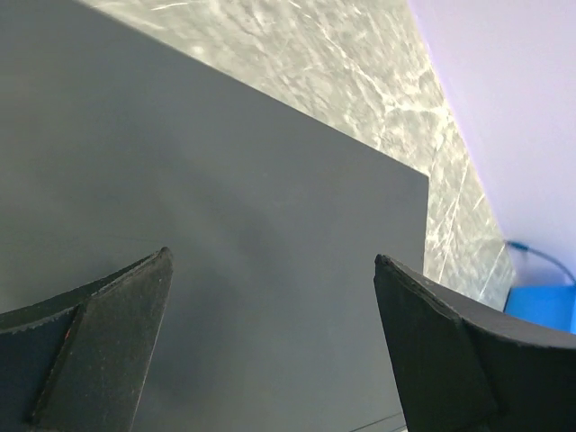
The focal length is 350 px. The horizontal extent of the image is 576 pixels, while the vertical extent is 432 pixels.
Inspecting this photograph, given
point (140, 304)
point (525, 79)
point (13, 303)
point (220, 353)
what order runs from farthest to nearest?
1. point (525, 79)
2. point (220, 353)
3. point (13, 303)
4. point (140, 304)

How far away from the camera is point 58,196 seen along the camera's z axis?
17.3 cm

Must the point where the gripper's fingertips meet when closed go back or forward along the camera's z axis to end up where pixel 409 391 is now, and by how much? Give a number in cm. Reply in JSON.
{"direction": "back", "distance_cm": 4.1}

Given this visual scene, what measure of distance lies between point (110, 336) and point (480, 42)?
0.579m

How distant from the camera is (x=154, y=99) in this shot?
0.676ft

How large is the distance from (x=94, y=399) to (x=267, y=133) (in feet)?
0.679

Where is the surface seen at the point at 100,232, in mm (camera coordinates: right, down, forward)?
(-99, 8, 186)

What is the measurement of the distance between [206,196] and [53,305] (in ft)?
0.477

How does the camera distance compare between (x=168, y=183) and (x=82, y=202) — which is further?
(x=168, y=183)

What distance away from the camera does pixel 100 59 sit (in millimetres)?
187

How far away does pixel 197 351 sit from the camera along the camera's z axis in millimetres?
222

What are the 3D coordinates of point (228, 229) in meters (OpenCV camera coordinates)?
(-0.040, 0.008, 0.239)

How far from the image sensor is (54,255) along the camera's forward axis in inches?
6.78

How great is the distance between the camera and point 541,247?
27.76 inches

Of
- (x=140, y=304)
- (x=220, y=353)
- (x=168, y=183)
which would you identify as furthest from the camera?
(x=220, y=353)

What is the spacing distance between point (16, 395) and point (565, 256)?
87.4 centimetres

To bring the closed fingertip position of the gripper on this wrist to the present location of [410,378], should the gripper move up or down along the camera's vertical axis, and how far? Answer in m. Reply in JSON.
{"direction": "down", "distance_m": 0.031}

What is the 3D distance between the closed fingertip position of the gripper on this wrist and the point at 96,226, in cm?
10.2

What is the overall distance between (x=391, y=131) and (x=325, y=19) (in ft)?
0.525

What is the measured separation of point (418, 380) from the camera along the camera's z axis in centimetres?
10.0

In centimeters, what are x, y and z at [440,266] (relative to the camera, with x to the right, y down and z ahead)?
(23.6, 7.5, 53.8)

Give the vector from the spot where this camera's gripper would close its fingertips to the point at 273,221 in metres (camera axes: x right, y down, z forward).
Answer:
(-0.004, -0.015, 0.115)

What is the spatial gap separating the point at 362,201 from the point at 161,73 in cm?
20.8

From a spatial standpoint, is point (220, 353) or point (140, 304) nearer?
point (140, 304)

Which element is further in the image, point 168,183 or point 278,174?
point 278,174

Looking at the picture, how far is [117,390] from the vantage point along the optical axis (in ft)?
0.339

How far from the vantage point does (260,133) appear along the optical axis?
25.8 centimetres
